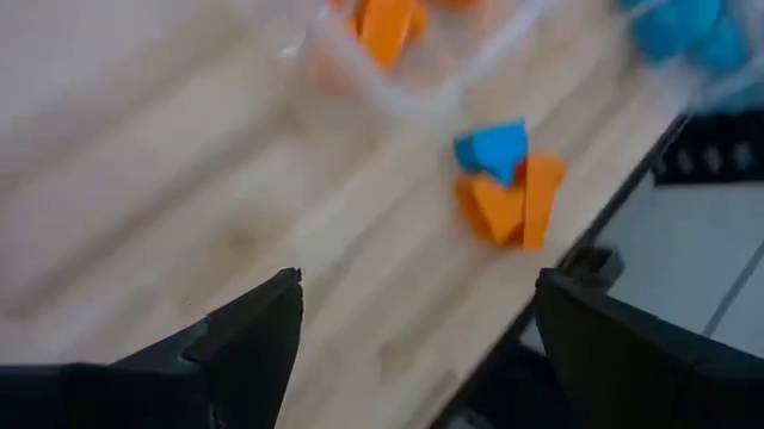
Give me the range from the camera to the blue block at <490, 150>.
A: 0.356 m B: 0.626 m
A
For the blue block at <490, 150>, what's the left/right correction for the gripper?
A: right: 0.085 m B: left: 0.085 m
A
